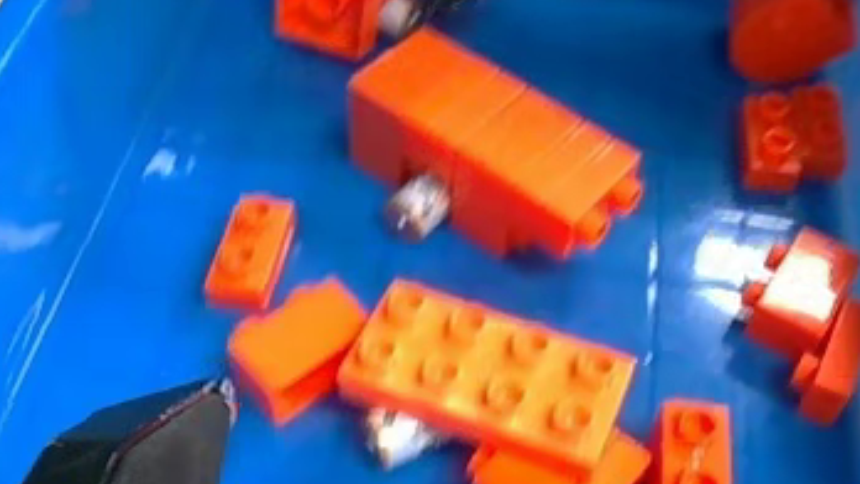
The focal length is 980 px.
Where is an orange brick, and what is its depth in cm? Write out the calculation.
Location: (287, 351)
Edges: (245, 385), (362, 307)
Apparent size = sqrt((362 - 245)^2 + (385 - 307)^2) = 141 px
Physical size ≈ 3.2 cm
Depth = focal length * physical size / apparent size = 980 * 3.2 / 141 = 22.2 cm
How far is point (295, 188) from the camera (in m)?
0.260
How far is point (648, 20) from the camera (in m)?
0.309
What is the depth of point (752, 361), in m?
0.240
